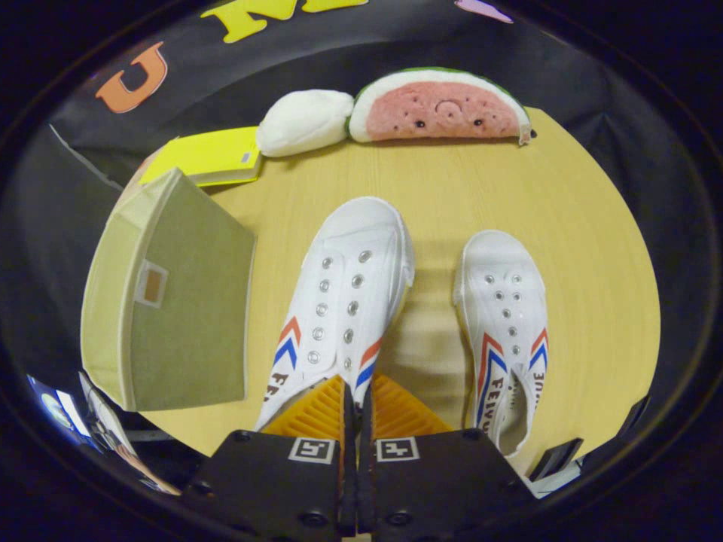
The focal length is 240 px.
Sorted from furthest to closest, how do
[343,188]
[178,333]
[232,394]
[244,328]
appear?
[343,188] → [244,328] → [232,394] → [178,333]

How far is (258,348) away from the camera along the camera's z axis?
25.2 cm

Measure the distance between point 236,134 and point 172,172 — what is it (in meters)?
0.301

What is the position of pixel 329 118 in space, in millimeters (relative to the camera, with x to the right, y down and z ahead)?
(-46, -260, 288)

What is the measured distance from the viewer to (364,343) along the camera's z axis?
12.3 cm

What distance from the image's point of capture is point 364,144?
353mm

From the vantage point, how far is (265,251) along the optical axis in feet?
1.007

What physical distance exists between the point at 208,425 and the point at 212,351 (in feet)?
0.541

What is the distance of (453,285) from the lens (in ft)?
0.715

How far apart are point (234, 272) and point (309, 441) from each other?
0.250 meters

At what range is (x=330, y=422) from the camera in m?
0.083

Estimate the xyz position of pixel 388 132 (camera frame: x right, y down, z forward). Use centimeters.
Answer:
(4.1, -23.4, 29.8)

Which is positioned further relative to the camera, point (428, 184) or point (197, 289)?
point (428, 184)

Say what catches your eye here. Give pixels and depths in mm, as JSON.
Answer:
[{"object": "white plush", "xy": [304, 123], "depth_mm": 289}, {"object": "watermelon-slice plush", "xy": [442, 108], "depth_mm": 243}, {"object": "yellow book", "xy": [209, 156], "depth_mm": 341}, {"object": "olive fabric storage box", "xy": [178, 302], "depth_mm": 173}, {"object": "round wooden table", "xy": [547, 189], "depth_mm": 252}]

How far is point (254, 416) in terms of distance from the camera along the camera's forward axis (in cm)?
21.6

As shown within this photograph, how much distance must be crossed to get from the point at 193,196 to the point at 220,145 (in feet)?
0.895

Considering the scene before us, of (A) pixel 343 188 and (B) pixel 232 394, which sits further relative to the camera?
(A) pixel 343 188

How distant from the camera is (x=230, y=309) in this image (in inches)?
9.69
